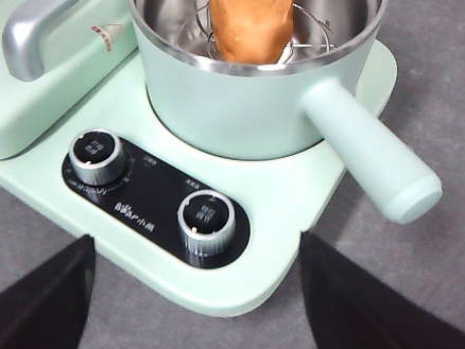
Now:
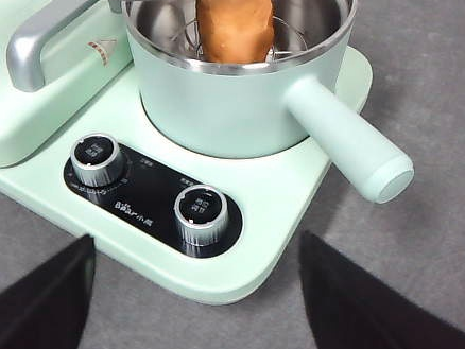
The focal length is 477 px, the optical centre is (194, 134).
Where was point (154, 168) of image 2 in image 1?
[158, 167]
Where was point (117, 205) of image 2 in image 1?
[117, 206]
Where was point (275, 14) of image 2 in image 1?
[295, 2]
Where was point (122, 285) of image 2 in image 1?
[121, 287]
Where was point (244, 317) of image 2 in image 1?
[248, 327]
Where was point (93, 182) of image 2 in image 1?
[93, 181]
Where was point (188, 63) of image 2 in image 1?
[197, 60]
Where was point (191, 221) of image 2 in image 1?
[195, 230]
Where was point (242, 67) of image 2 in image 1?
[257, 68]
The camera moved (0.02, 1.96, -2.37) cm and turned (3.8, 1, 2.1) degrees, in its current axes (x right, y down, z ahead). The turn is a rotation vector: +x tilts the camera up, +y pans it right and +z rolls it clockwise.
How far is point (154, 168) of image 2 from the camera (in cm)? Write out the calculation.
Same point in image 1: (158, 167)
Lens distortion: small
Without the rotation = (158, 167) rotated by (-3.8, -1, -2.1) degrees = (151, 201)
Shift in y = 201 - 168 = 33 px
Pixels from centre = 201 - 134 = 67 px
Depth = (focal length * move down - pixels from centre * move ahead) / shift = (477 * 1.96 - 67 * (-2.37)) / 33 = (934.92 - (-158.79)) / 33 = 1093.71 / 33 = 33.1 cm
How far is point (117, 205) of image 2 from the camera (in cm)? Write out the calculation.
Same point in image 1: (117, 206)
Lens distortion: small
Without the rotation = (117, 206) rotated by (-3.8, -1, -2.1) degrees = (111, 242)
Shift in y = 242 - 205 = 37 px
Pixels from centre = 242 - 134 = 108 px
Depth = (focal length * move down - pixels from centre * move ahead) / shift = (477 * 1.96 - 108 * (-2.37)) / 37 = (934.92 - (-255.96)) / 37 = 1190.88 / 37 = 32.2 cm
